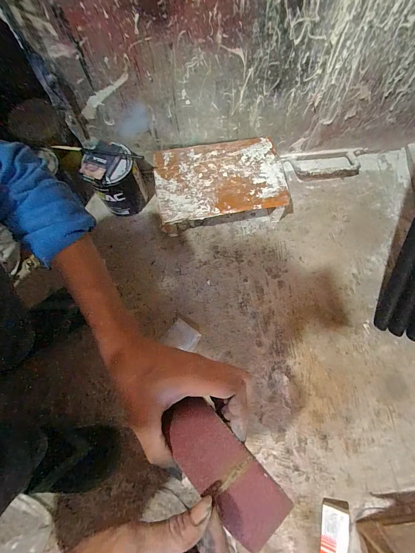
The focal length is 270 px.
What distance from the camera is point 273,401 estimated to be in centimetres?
52.7

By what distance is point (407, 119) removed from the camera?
1.999 feet

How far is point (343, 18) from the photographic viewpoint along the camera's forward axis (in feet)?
1.38

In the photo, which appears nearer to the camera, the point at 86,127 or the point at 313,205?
the point at 86,127

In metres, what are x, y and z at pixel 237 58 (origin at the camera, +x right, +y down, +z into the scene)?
(0.050, -0.369, 0.460)

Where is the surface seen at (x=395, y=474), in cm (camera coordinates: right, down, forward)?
(33.1, 34.8, 47.9)

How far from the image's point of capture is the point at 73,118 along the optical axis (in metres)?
0.54

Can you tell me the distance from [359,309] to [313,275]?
0.12 metres

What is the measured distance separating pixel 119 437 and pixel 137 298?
0.27 meters

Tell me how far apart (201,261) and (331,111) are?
0.42 m

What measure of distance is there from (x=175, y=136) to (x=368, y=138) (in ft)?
1.50

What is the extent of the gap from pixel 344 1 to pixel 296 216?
0.36m

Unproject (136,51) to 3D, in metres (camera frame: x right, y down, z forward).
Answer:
(-0.112, -0.358, 0.434)

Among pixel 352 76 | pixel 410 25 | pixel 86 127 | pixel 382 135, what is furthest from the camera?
pixel 382 135

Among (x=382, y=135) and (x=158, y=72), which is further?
(x=382, y=135)

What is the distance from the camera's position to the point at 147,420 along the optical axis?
0.736 feet

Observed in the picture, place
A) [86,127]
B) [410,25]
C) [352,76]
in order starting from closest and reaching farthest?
[410,25] → [352,76] → [86,127]

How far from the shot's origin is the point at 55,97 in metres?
0.47

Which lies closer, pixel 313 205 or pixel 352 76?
pixel 352 76

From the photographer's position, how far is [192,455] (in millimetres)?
222

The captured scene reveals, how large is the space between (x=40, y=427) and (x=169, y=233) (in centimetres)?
45.9

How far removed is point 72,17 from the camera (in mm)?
379

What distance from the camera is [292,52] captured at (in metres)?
0.46
